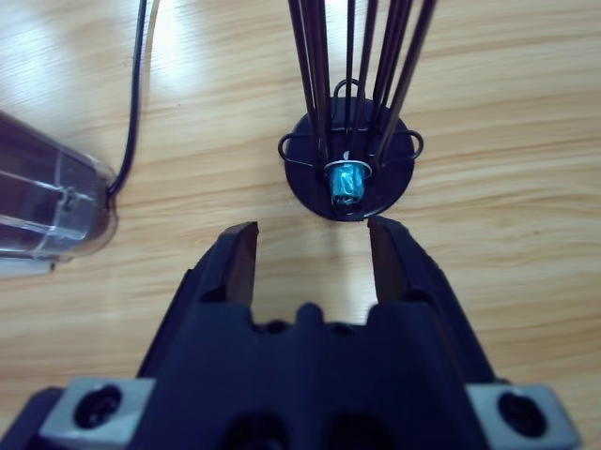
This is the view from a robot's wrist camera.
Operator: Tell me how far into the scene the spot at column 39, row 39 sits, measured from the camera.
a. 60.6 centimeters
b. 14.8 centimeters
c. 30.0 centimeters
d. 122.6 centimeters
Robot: c
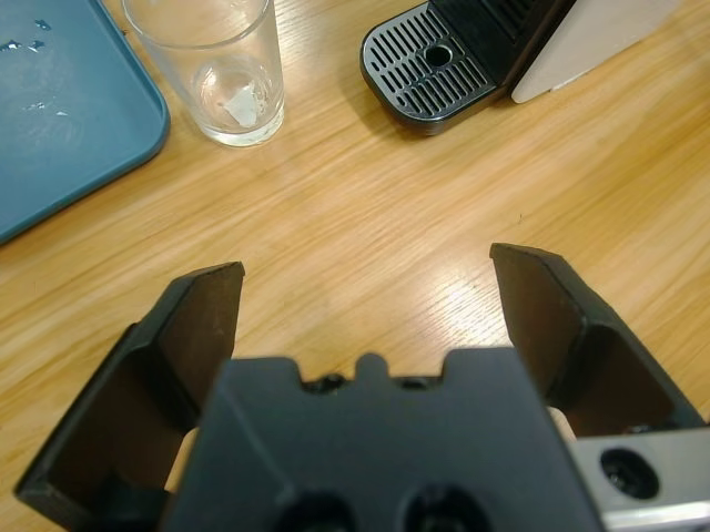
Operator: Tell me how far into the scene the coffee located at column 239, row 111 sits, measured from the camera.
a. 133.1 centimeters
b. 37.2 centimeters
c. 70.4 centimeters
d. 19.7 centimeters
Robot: d
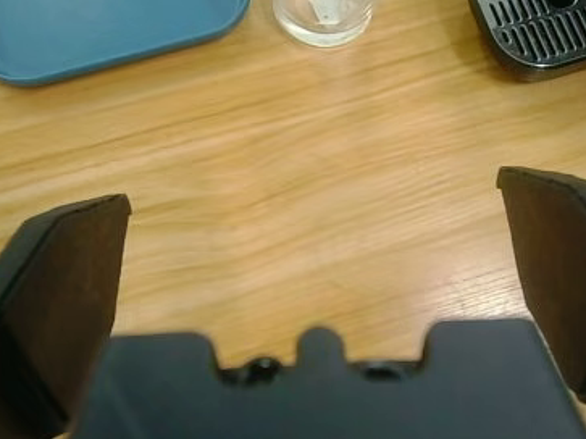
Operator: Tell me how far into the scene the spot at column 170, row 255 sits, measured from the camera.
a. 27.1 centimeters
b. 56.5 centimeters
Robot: a
